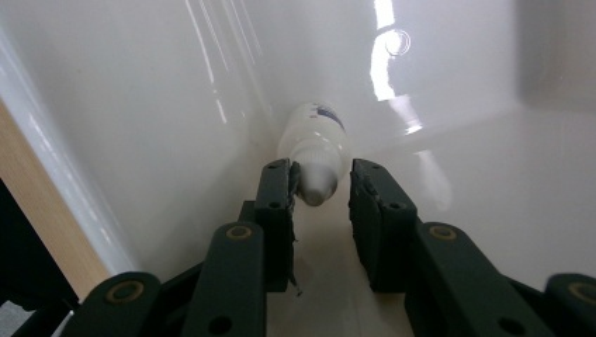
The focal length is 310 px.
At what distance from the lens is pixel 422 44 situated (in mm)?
153

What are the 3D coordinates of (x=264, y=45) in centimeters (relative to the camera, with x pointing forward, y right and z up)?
(15.9, -1.7, 6.4)

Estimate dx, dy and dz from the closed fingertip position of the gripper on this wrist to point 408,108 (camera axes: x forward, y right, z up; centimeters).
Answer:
(5.2, 5.1, 3.9)

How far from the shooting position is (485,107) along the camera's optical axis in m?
0.161

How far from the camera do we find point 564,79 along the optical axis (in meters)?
0.154

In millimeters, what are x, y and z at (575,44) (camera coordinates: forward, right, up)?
(147, 134, 60)

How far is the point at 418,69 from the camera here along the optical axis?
0.516 ft

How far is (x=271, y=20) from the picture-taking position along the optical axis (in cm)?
15.4

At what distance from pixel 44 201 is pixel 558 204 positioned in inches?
12.56

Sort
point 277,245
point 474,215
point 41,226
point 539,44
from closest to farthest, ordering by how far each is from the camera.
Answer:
point 277,245, point 539,44, point 474,215, point 41,226

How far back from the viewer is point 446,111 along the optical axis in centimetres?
16.4

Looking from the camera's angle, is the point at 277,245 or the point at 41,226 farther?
the point at 41,226

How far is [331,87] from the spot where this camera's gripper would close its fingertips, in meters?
0.072

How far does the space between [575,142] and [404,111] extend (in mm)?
95

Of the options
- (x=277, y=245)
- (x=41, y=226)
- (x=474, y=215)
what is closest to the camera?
(x=277, y=245)

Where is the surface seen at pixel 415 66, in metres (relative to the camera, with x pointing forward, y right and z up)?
(0.157, 0.061, 0.052)

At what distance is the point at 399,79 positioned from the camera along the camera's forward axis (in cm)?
15.9

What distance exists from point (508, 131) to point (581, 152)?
4.3 cm

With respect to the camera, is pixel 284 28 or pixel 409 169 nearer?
pixel 284 28

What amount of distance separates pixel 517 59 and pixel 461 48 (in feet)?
0.094

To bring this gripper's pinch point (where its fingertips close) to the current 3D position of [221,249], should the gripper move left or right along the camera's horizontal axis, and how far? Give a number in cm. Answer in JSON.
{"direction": "left", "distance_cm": 2.5}

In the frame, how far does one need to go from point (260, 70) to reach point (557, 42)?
147 mm

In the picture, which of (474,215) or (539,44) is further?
(474,215)

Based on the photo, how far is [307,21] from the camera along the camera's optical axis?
0.153m

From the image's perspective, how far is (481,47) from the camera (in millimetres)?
152

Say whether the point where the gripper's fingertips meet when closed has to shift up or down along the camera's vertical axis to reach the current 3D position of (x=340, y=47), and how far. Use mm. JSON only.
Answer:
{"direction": "up", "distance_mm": 69}

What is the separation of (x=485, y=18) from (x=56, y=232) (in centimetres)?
28.6
